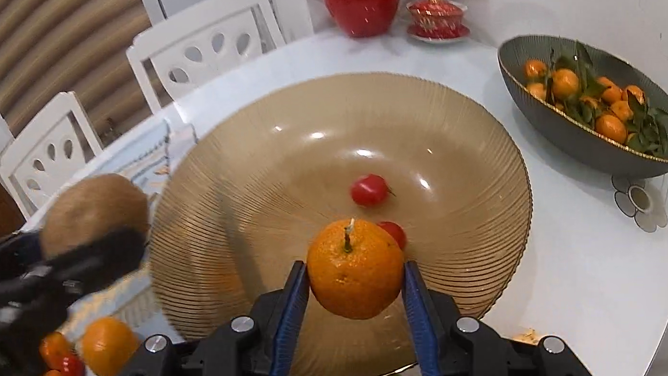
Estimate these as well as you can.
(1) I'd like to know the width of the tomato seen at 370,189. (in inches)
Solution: about 1.2 inches
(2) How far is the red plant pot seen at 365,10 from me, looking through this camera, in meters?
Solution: about 0.487 meters
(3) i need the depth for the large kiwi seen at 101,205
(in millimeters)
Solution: about 86 millimeters
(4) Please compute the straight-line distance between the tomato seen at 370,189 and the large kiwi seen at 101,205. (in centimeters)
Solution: about 19.2 centimeters
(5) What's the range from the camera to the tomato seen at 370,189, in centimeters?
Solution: about 24.0 centimeters
